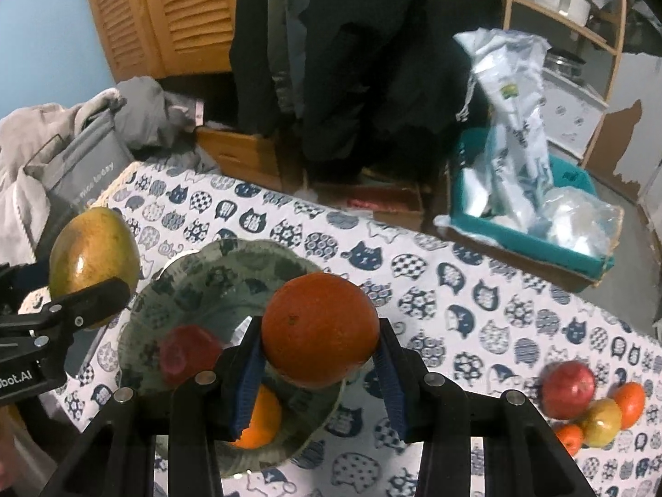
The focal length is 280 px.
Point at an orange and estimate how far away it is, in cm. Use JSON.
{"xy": [320, 331], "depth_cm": 9.4}
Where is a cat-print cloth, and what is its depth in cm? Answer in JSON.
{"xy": [483, 323], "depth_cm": 26.8}
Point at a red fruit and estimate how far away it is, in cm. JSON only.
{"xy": [189, 350], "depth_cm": 22.8}
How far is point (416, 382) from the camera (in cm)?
7.4
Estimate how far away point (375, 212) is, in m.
0.66
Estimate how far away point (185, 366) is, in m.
0.22
